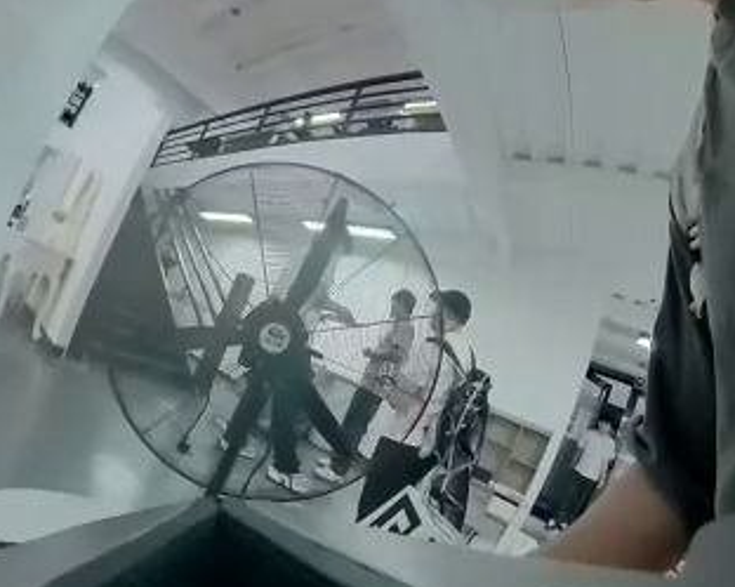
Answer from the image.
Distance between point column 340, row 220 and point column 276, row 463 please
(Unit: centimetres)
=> ~59 centimetres
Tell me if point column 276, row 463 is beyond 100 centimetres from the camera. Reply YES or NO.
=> NO
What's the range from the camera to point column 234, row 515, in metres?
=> Close to 0.08 metres.
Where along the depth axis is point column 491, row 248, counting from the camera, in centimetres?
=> The camera is 358 centimetres from point column 491, row 248.
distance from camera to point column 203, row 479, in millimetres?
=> Looks like 724 millimetres.
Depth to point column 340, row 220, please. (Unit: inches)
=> It's roughly 32 inches from the lens.
